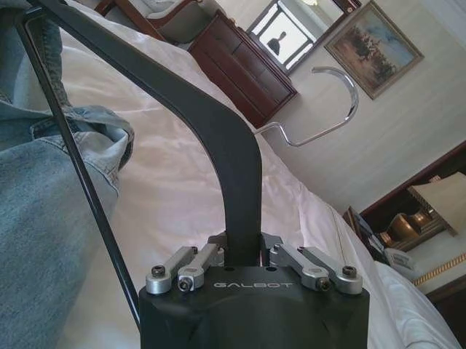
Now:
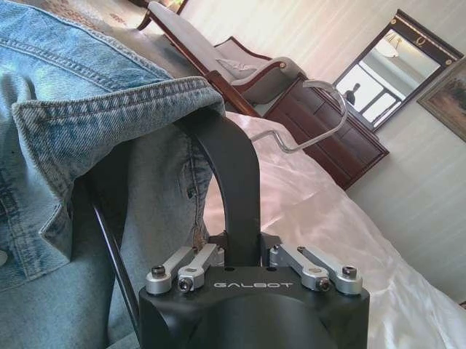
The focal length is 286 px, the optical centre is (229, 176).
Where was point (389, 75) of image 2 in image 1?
[304, 18]
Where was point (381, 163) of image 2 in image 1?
[291, 103]
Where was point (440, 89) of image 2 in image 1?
[343, 35]
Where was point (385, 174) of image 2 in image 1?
[296, 115]
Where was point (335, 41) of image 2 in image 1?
out of view
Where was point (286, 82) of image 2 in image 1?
[205, 19]
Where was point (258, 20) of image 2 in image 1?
out of view
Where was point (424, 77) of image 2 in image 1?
[332, 21]
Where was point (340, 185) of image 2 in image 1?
[255, 124]
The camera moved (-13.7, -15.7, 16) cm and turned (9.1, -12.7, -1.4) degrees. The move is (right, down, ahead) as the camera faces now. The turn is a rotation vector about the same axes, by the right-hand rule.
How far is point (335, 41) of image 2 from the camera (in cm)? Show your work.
Match in image 1: out of view, so can't triangulate
Depth ~ 320.6 cm
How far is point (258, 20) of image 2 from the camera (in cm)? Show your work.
Match in image 1: out of view, so can't triangulate
Depth ~ 360.9 cm
